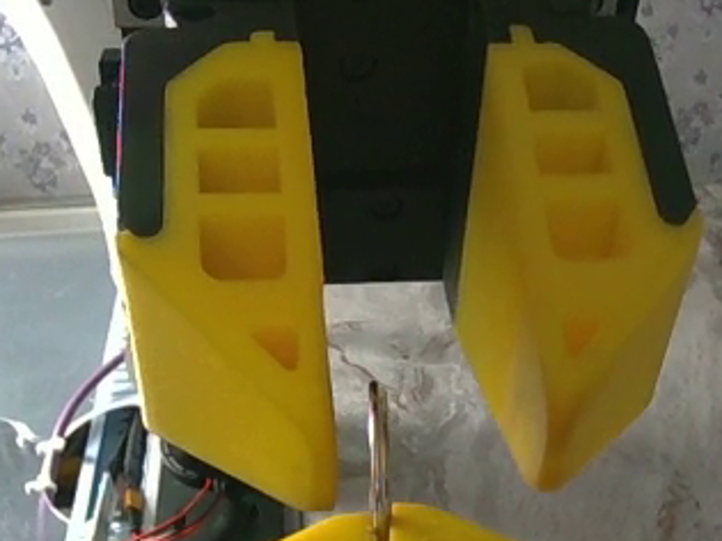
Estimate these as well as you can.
Q: How much extra depth does the spot at <99, 317> have over the spot at <578, 244>, in cm? A rough figure will do. Reply in plain English.
A: The spot at <99, 317> sits 53 cm further back.
Q: Estimate how far from the lens the spot at <69, 278> is. I need it in cm. A rough figure will do. Reply in plain English.
A: 69 cm.
Q: What's the range from the camera to the spot at <184, 347>, in cm? A rough figure will do. Reply in plain English.
A: About 11 cm.
Q: From the camera, how far is the spot at <21, 372>, in cm? A rough figure will do. Reply in plain English.
A: Close to 61 cm.
Q: Could you tell me how far apart the spot at <578, 244> and the spot at <459, 475> really are, in cm? A rough figure will do. Reply in plain English.
A: I'd say 43 cm.
Q: Range to the spot at <553, 361>, in cm? A rough figure will do. Reply in plain English.
A: About 11 cm.
Q: Distance of the spot at <459, 475> from the lens, in cm? A rough figure will do. Reply in plain English.
A: The spot at <459, 475> sits about 53 cm away.
